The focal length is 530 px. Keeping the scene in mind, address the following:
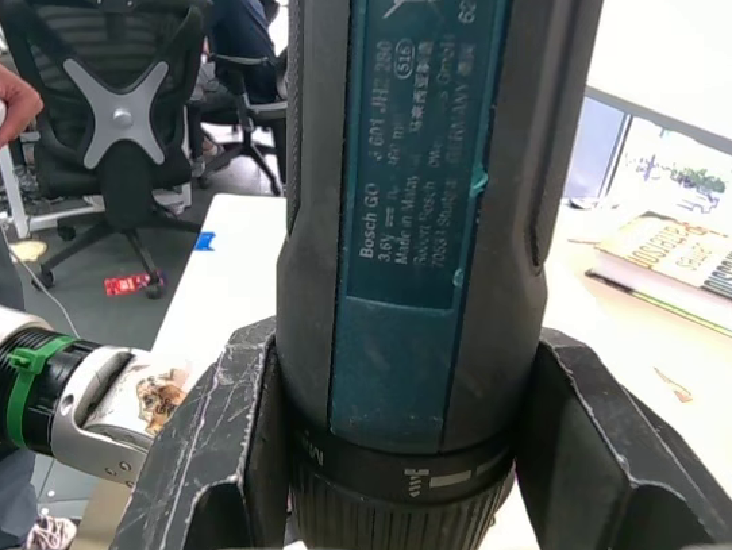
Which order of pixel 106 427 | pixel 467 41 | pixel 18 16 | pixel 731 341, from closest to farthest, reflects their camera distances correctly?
1. pixel 467 41
2. pixel 106 427
3. pixel 731 341
4. pixel 18 16

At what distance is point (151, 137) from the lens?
56.72 inches

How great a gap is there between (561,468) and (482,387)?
0.014 m

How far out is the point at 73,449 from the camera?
0.228 metres

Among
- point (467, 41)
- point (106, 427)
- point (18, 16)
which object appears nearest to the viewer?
point (467, 41)

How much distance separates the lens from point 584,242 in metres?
0.611

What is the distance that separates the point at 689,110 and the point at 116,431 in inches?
45.81

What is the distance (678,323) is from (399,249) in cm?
50.5

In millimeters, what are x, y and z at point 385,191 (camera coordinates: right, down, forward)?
(2, -9, 60)

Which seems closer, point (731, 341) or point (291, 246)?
point (291, 246)

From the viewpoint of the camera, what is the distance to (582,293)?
508 mm

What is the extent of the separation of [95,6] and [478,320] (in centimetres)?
143.9

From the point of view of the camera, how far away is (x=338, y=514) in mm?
77

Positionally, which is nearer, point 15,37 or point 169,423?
point 169,423

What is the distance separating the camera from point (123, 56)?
129.7cm

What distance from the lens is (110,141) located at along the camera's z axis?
1389 millimetres

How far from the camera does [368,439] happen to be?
7.0 centimetres

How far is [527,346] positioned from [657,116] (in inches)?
49.16

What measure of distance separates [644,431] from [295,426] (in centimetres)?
4.4

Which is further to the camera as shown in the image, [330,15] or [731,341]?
[731,341]

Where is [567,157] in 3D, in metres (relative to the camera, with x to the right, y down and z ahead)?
(0.024, -0.014, 0.062)

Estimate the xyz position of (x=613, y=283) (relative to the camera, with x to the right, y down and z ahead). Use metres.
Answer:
(0.245, 0.008, 0.530)

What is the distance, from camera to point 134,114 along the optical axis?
1377 mm
